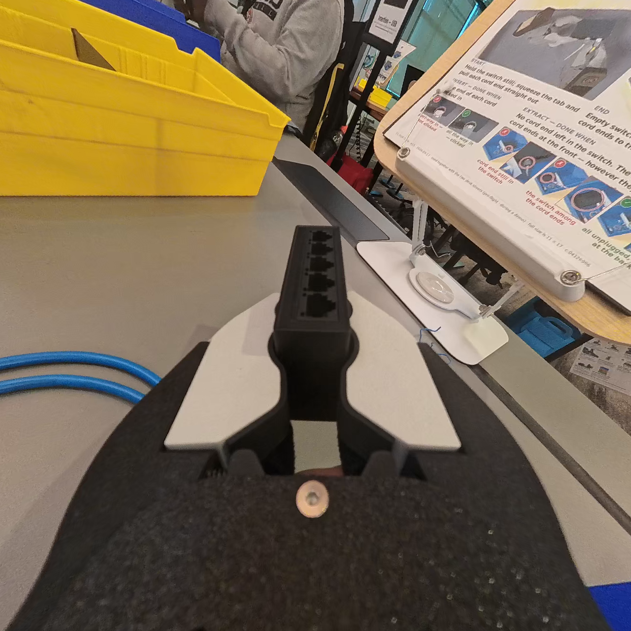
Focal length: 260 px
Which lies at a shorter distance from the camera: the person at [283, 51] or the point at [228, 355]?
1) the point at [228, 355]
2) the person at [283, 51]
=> 1
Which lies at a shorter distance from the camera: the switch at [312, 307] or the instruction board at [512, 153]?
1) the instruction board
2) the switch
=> 2
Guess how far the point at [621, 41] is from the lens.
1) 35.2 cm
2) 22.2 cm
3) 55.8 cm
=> 2
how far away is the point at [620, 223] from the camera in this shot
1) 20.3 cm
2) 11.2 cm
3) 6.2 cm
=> 1
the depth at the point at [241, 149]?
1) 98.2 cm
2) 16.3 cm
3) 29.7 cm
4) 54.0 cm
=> 3
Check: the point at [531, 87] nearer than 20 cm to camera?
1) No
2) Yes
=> 1
